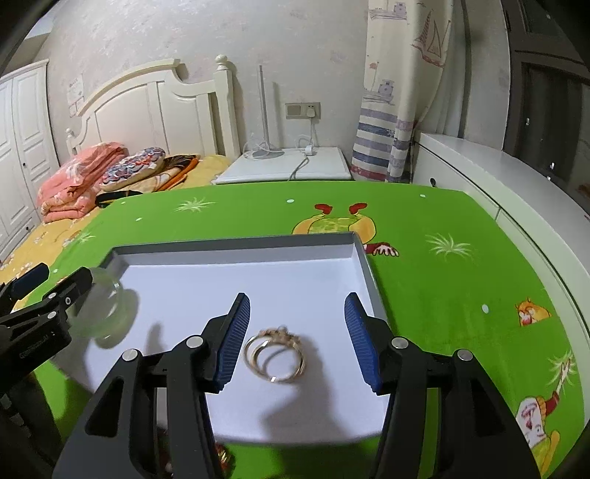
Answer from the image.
- which farther point (456, 155) vs point (134, 164): Point (134, 164)
- camera-to-point (371, 145) distance: 77.9 cm
- distant one of point (260, 129), point (455, 282): Point (260, 129)
- point (134, 164) to point (186, 236) straight line: 84.2 cm
